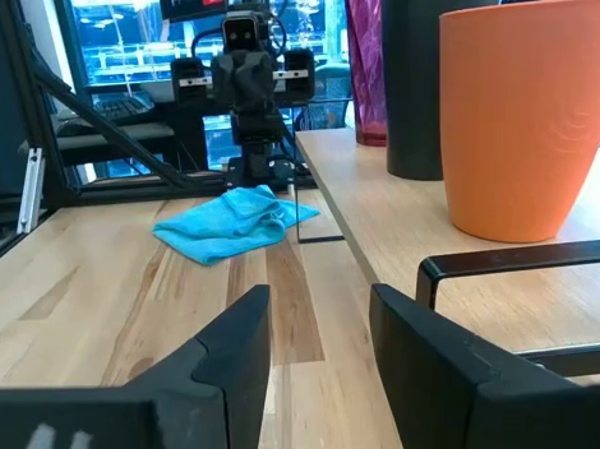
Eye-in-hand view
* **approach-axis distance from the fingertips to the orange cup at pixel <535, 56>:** 75 millimeters
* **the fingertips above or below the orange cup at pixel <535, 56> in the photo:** below
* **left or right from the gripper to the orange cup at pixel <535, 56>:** right
